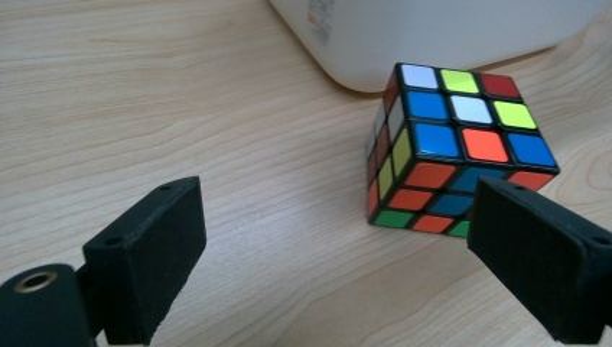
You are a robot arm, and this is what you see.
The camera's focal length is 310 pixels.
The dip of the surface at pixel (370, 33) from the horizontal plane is 87°.
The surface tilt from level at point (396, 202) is 90°.
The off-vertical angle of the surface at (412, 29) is 1°.
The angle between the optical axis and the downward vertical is 36°.
